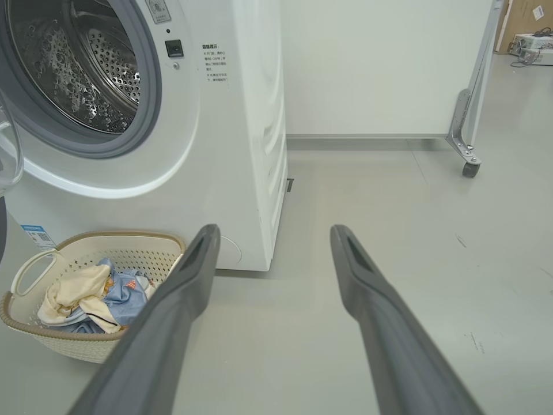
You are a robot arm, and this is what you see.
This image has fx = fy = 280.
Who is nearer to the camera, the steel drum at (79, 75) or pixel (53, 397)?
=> Pixel (53, 397)
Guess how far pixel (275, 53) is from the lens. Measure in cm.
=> 66.8 cm
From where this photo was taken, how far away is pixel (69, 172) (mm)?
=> 521 mm
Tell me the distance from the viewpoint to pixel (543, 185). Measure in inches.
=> 33.8 in
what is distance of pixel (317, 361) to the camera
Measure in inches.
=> 18.4 in
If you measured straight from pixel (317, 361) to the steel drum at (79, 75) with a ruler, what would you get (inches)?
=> 29.8 in
